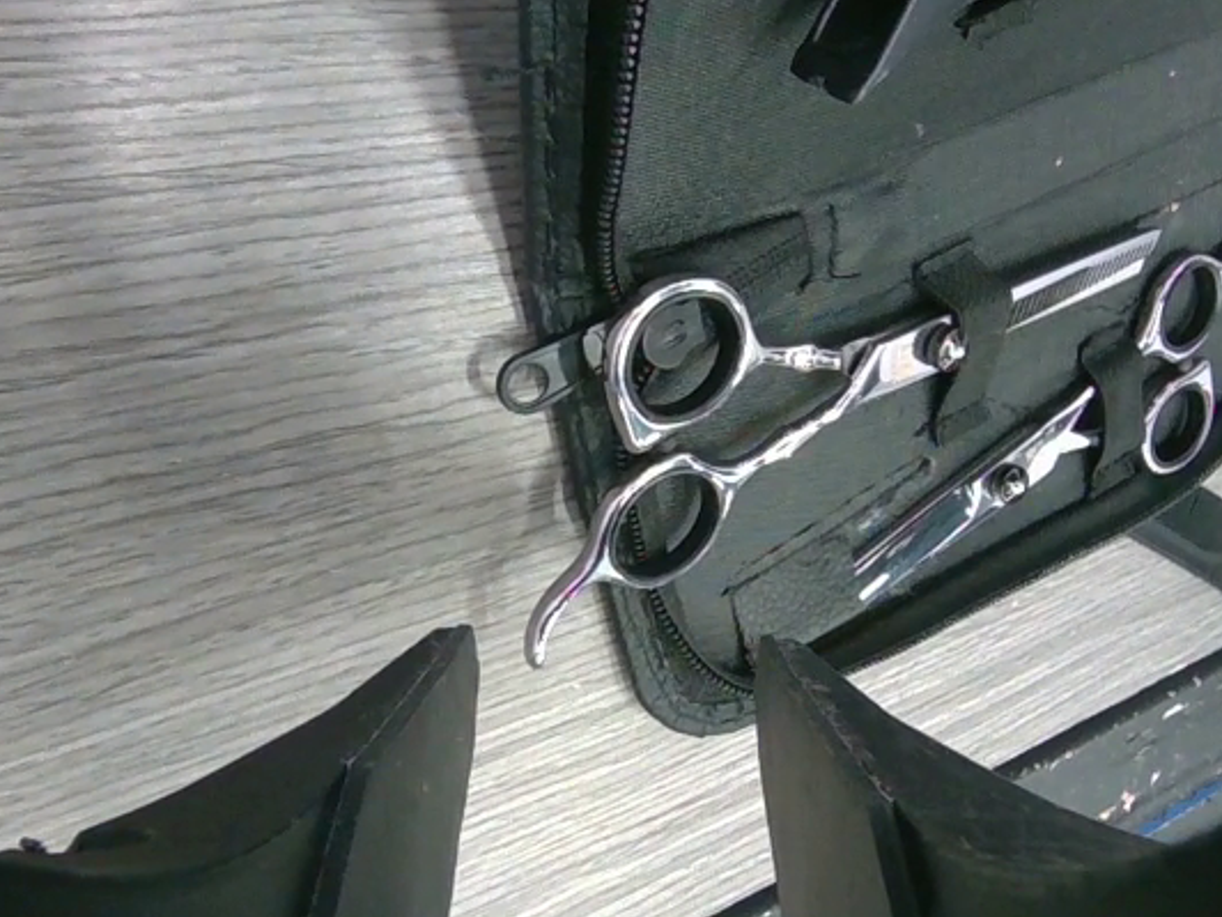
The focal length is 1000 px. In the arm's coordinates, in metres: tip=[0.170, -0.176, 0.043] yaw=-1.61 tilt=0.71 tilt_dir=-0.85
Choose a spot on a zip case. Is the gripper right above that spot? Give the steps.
Zip case: at (924, 166)
Where the gripper would land: (535, 586)
Offset right in the image ≈ 0.083 m
Offset up in the image ≈ 0.065 m
Image right, in the arm's axes = (cos(yaw), sin(yaw)) = (cos(-1.61), sin(-1.61)) = (-0.039, -0.999)
Image up, in the arm's axes = (-sin(yaw), cos(yaw)) = (0.999, -0.039)
Move = offset right × image right + offset up × image up = 0.083 × (-0.039, -0.999) + 0.065 × (0.999, -0.039) = (0.062, -0.085) m
Target = tip + move = (0.170, -0.176) + (0.062, -0.085) = (0.232, -0.261) m
Length of the move = √(0.062² + (-0.085)²) = 0.105 m
Lined up (within 0.02 m)? 0.105 ≥ 0.02, so no
